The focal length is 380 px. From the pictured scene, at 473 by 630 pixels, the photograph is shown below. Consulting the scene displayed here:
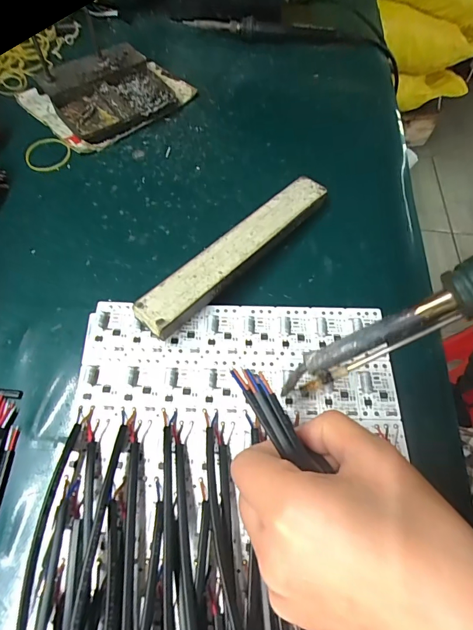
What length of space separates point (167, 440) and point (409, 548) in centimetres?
13.7

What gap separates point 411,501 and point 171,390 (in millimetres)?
148

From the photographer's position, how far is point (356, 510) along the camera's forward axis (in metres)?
0.14

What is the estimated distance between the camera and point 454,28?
1.04m

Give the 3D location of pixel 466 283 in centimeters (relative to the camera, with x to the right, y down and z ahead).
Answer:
(11.3, -1.6, 18.6)

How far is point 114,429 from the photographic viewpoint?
0.756 ft

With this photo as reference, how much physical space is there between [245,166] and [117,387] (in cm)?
24.6

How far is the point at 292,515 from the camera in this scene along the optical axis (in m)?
0.14

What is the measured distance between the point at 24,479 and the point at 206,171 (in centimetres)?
29.1

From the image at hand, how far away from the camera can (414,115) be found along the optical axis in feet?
4.17

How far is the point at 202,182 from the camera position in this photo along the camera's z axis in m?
0.35

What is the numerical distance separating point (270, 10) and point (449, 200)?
1.16m

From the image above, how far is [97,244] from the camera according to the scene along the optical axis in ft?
1.04

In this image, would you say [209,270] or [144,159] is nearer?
[209,270]

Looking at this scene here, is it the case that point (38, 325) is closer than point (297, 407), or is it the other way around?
point (297, 407)

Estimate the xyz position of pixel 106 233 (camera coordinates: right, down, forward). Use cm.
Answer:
(-11.2, -7.1, 32.6)

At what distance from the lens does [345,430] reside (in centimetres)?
18.7

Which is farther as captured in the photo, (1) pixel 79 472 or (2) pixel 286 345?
(2) pixel 286 345

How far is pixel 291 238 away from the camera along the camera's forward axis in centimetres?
32.0

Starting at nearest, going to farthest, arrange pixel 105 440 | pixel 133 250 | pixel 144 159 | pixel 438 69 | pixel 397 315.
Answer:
pixel 397 315, pixel 105 440, pixel 133 250, pixel 144 159, pixel 438 69

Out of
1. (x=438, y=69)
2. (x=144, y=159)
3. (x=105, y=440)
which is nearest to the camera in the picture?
(x=105, y=440)

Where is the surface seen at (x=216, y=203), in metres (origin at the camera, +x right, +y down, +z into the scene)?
(-0.018, -0.103, 0.348)

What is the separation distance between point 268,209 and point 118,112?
0.20 m
